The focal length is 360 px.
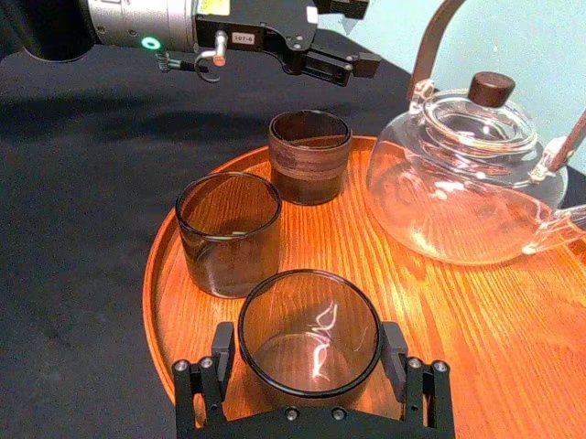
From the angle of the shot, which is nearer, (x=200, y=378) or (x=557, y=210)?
(x=200, y=378)

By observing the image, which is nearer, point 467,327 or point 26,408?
point 26,408

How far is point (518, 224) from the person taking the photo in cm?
24.1

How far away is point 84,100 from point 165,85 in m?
0.107

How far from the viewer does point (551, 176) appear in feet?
0.761

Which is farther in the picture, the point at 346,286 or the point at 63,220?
the point at 63,220

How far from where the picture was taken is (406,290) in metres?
0.257

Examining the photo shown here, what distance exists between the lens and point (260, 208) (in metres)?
0.262

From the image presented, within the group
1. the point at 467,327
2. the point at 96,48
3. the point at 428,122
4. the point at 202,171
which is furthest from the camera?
the point at 96,48

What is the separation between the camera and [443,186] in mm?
246

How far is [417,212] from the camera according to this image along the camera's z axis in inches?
10.24

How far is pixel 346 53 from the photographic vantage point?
11.46 inches

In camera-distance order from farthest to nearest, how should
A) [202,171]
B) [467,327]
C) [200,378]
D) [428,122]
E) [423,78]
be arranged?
[202,171]
[423,78]
[428,122]
[467,327]
[200,378]

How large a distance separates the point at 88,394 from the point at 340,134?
264 millimetres

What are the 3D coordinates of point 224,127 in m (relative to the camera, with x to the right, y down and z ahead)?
(-0.084, -0.116, 0.429)

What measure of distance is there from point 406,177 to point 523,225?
0.083 meters

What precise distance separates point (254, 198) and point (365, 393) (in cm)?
14.6

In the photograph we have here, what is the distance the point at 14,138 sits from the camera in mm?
393

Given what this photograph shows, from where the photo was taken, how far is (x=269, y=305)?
190 millimetres

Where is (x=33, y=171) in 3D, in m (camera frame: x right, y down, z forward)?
(-0.255, -0.052, 0.348)

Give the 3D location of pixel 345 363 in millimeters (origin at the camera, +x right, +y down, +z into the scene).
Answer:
(27, 75, 195)

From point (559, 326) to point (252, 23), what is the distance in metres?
0.318

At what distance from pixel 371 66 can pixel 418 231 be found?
0.143 meters
